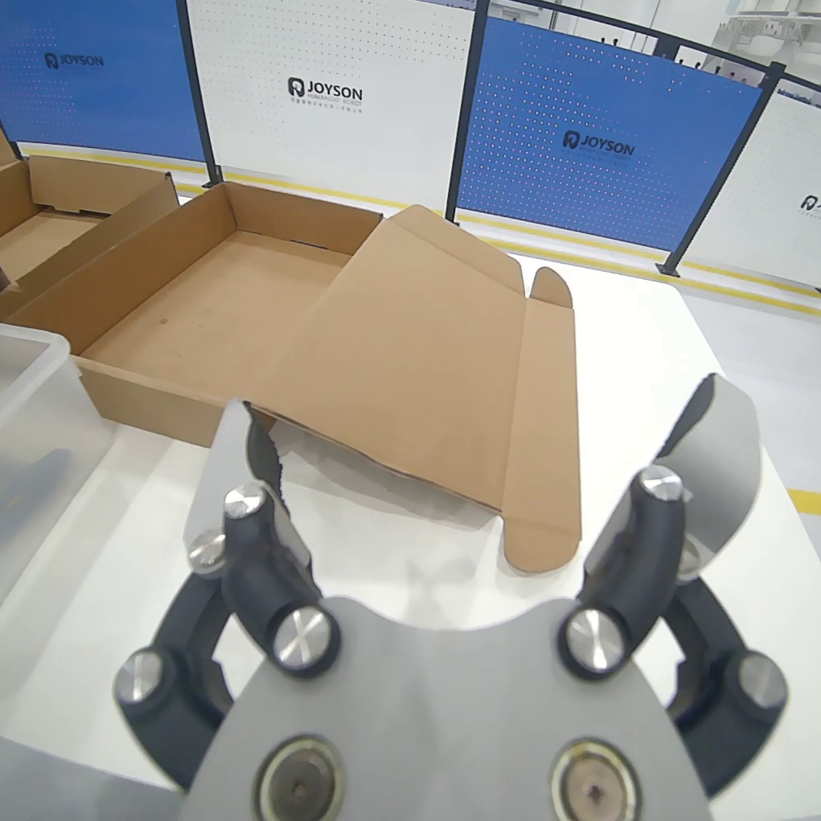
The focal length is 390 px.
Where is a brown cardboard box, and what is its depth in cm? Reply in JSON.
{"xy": [398, 338], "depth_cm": 34.9}
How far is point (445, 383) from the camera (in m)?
0.34
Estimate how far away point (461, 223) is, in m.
2.42
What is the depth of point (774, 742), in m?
0.22
